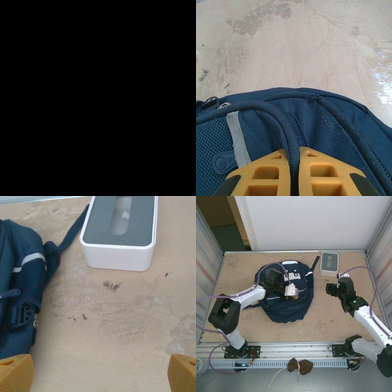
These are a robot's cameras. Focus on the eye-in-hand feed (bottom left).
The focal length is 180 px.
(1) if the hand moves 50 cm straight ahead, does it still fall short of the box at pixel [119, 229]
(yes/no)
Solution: No.
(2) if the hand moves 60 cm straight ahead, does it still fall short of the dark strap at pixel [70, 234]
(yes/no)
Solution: No.
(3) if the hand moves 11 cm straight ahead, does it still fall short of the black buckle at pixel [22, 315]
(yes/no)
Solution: Yes.
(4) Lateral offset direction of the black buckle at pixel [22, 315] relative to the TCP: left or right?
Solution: Left.
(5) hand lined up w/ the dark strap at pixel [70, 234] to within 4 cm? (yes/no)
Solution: No.
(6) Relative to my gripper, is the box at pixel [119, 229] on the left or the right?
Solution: Right.
